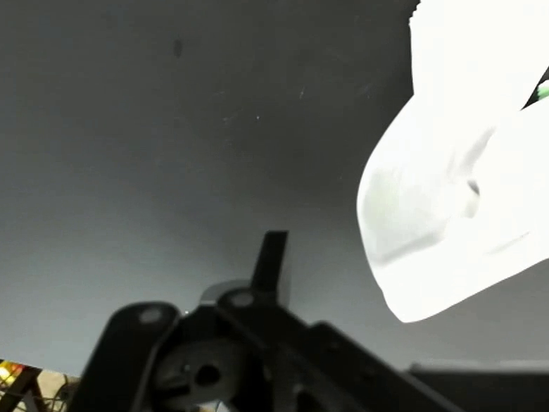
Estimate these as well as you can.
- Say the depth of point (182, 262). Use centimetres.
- The distance from the camera to point (182, 262) is 37.0 centimetres.
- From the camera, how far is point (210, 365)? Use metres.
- From the lens, point (210, 365) is about 0.116 metres away.
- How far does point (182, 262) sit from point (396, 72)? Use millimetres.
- Point (396, 72) and point (182, 262) sit about 203 millimetres from each other.
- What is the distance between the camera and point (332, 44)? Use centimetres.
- From the lens, point (332, 44) is about 24.8 centimetres away.
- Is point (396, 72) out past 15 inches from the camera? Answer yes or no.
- no
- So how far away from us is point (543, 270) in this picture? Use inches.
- The depth of point (543, 270) is 11.8 inches.
